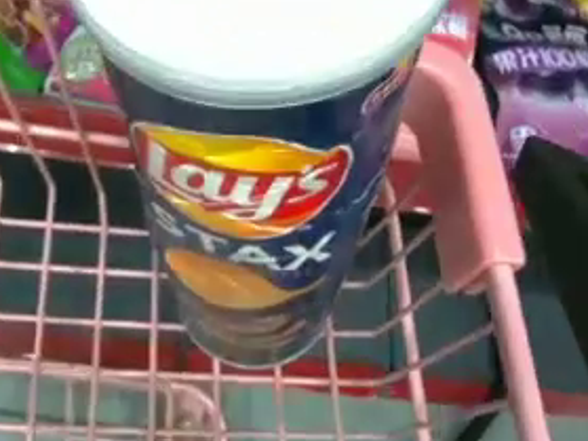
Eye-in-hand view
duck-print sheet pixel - no duck-print sheet in this image
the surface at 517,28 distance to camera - 54 cm
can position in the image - 249,220
